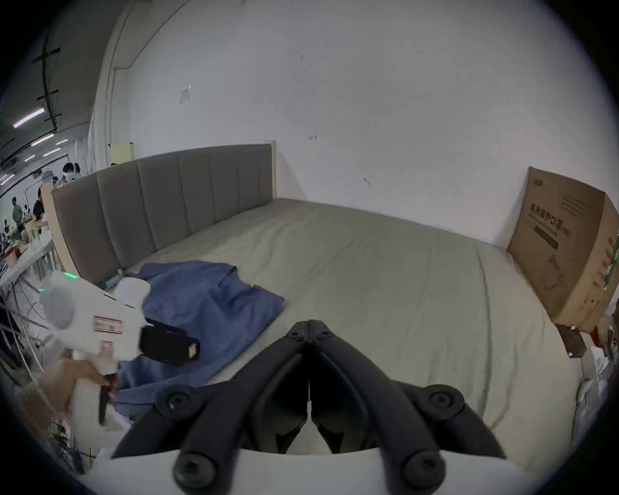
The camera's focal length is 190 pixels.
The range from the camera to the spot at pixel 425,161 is 773 mm.
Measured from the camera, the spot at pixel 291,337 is 90 mm away.
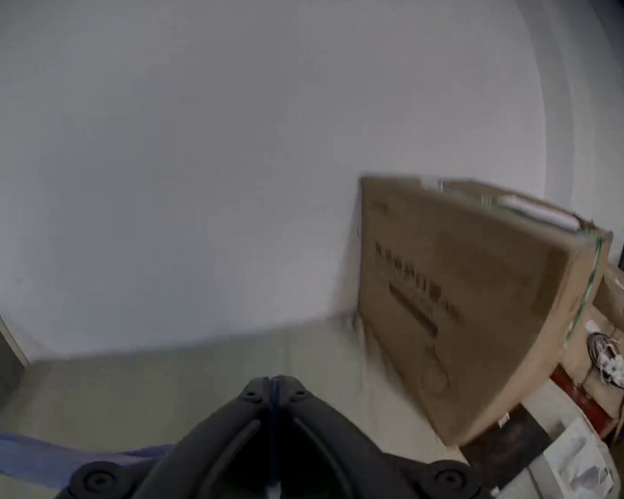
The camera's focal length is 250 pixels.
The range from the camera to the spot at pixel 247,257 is 725 mm.
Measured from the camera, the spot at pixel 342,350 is 689 mm away.
